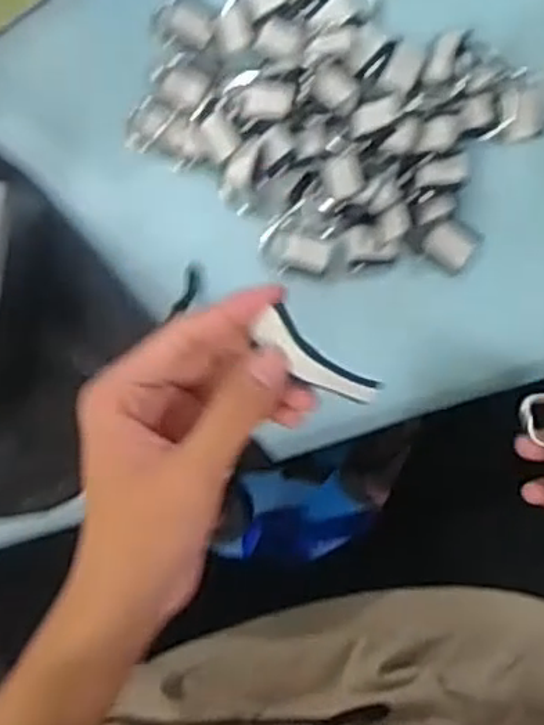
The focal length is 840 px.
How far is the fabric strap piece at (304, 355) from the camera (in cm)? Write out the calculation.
Endpoints: (259, 316), (367, 403)
True size ≈ 5.9 cm
Size in pixels = sqrt((367 - 259)^2 + (403 - 316)^2) = 139 px
Distance from the camera = focal length * true size / size in pixels = 840 * 5.9 / 139 = 35.7 cm
